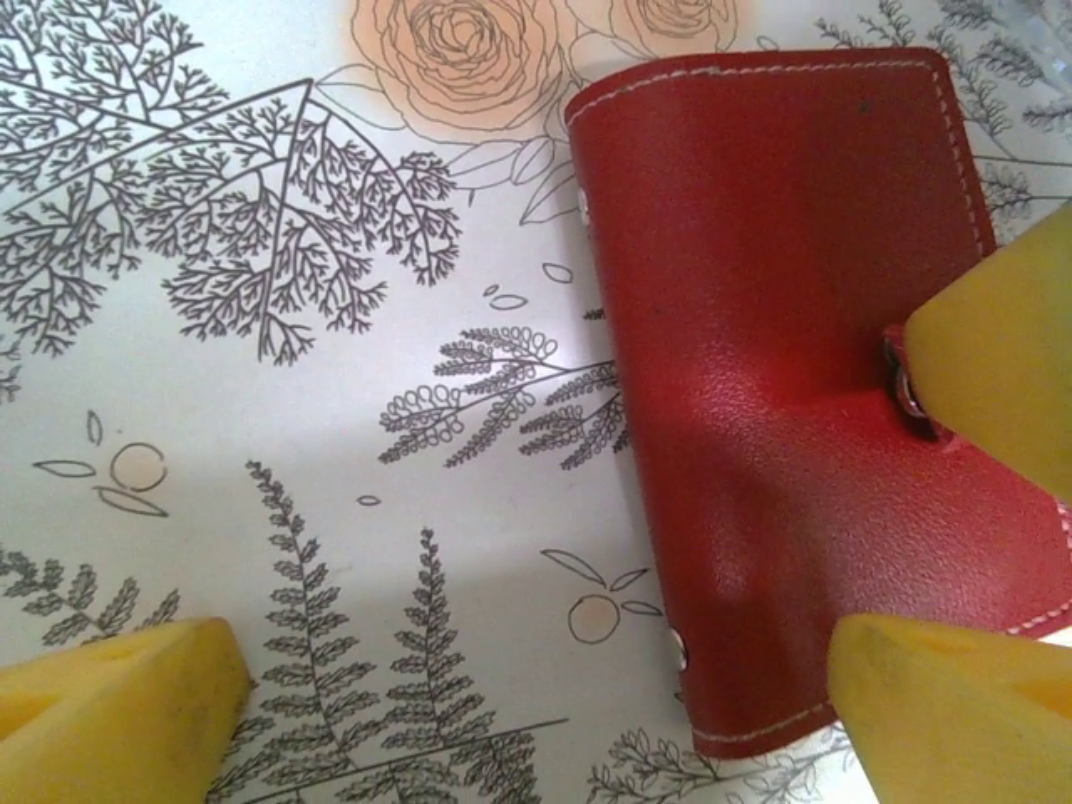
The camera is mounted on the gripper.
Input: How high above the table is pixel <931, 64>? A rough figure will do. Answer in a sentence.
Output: It's 17 millimetres up.
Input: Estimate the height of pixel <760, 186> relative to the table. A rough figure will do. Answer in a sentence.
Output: Its height is 19 millimetres.
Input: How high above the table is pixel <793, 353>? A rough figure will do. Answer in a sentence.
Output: Its height is 18 millimetres.
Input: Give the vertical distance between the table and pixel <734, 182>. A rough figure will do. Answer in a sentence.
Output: It's 19 millimetres up.
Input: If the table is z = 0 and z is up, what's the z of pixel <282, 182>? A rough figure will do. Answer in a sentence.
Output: Its height is 0 millimetres.
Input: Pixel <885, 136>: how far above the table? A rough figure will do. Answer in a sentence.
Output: It's 17 millimetres up.
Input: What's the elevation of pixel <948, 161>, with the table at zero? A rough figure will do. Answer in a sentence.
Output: Its height is 16 millimetres.
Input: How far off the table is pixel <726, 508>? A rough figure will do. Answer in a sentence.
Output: Its height is 16 millimetres.
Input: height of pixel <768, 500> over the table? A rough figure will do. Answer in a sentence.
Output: Its height is 16 millimetres.
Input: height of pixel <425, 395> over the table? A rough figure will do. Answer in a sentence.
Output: Its height is 0 millimetres.
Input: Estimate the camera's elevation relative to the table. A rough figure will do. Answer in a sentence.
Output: It's 106 millimetres up.
